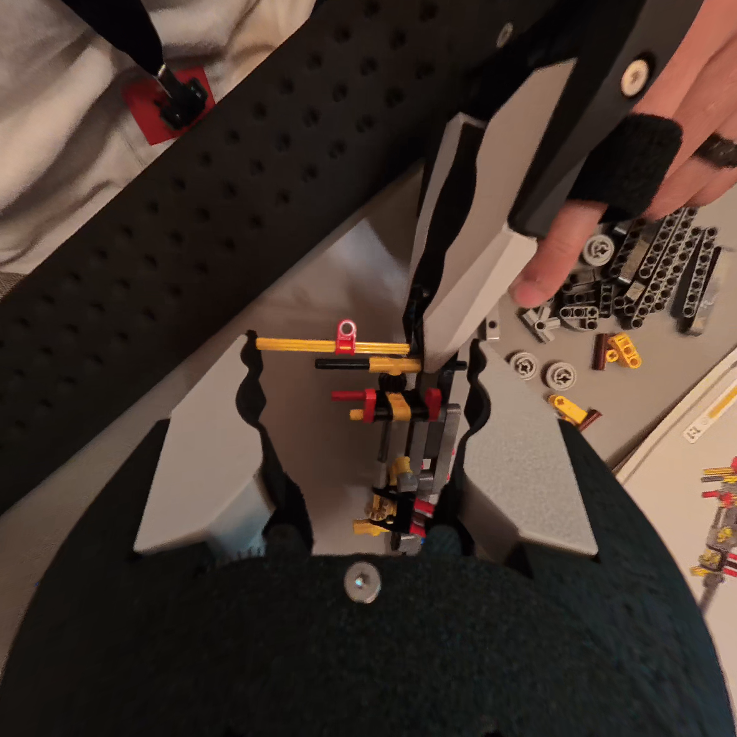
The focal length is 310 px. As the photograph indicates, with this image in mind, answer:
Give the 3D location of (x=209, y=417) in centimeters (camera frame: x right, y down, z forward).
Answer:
(-4.5, 1.4, 8.7)

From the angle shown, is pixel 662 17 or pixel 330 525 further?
pixel 330 525

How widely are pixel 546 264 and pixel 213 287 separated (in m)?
0.175

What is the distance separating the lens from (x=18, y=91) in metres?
0.149

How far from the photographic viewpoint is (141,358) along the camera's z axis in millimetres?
191

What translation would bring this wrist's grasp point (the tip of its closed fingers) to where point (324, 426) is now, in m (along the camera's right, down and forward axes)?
(-0.028, 0.054, 0.055)

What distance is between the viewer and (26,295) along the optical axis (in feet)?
0.621

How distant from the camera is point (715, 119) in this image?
94mm

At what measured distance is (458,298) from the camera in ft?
0.368

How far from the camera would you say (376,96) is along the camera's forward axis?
0.583ft

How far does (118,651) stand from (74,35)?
0.248m

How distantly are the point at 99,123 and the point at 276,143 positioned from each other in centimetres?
12.1

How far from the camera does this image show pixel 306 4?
0.669 ft

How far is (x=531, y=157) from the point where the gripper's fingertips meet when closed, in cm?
9.2

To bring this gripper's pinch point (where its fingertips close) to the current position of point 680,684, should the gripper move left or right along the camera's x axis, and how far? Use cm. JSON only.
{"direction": "right", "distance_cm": 4.4}

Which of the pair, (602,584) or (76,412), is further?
(76,412)

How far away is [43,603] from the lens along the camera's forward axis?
0.051m

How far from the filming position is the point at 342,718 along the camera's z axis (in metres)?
0.037

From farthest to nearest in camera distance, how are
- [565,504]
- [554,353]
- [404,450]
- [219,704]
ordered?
[554,353]
[404,450]
[565,504]
[219,704]

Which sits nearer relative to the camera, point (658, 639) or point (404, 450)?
point (658, 639)

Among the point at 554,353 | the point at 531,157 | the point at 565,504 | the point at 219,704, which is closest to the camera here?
the point at 219,704

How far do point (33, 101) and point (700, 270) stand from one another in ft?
1.249

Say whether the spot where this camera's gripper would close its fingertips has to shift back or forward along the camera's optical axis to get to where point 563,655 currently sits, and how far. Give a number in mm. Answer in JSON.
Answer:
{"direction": "back", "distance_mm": 110}

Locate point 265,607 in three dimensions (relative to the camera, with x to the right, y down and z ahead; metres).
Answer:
(-0.016, 0.036, 0.047)

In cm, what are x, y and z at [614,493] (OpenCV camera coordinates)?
(5.3, 2.7, 6.7)

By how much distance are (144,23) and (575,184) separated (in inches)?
7.64

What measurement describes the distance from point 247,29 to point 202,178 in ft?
0.365
